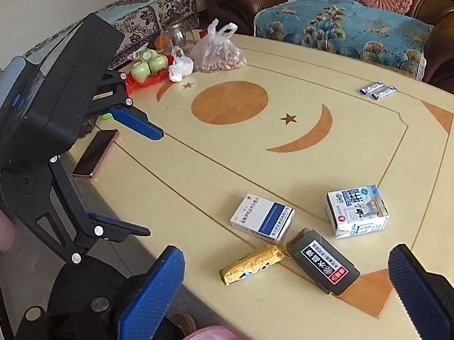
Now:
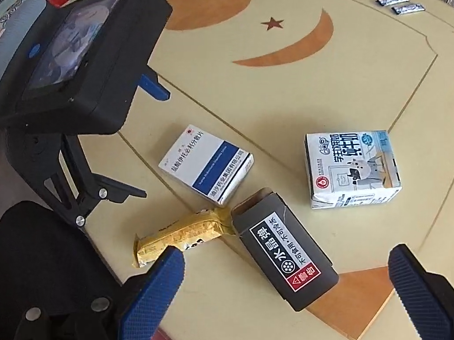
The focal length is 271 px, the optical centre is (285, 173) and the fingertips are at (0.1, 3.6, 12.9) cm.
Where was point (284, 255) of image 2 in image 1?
[324, 263]
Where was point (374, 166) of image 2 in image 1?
[370, 206]
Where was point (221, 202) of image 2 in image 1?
[278, 239]
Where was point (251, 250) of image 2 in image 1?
[302, 265]
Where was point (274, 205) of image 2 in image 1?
[313, 236]
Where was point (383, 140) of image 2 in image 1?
[374, 190]
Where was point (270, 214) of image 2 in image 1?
[312, 241]
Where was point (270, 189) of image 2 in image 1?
[308, 228]
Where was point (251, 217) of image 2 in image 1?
[300, 245]
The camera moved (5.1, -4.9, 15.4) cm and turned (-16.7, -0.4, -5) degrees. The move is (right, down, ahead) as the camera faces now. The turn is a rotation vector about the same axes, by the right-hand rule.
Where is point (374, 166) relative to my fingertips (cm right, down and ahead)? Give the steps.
Same point in image 1: (370, 206)
Lens distortion: too large to triangulate
Depth ~ 24.2 cm
Right of the camera ~ 8.2 cm
Down from the camera ~ -0.7 cm
From the fingertips = (right, down, depth) - fingertips = (8.2, -0.7, 24.2) - (0.1, 3.6, 12.9) = (8.1, -4.3, 11.3) cm
If I closed now, would that point be between the fingertips? no
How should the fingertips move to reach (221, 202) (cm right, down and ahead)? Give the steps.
Same point in image 1: (278, 239)
Lens distortion: small
Without the rotation = (278, 239) rotated by (16.7, 0.4, 5) degrees = (278, 158)
Parallax in x = 278 - 221 = 57 px
Pixels from centre = 278 - 285 = -7 px
Depth = (focal length * move right - pixels from centre * move ahead) / parallax = (271 * 5.1 - (-7) * 15.4) / 57 = (1382.1 - (-107.8)) / 57 = 1489.9 / 57 = 26.1 cm
Right of the camera = (x - centre x) * depth / focal length = (221 - 285) * 26.1 / 271 = -6.2 cm
Down from the camera = (y - centre y) * depth / focal length = (202 - 173) * 26.1 / 271 = 2.8 cm
From the fingertips = (right, down, depth) - fingertips = (-6.2, 2.8, 26.1) - (0.1, 3.6, 12.9) = (-6.3, -0.8, 13.2) cm
If I closed now, would that point be between the fingertips? no
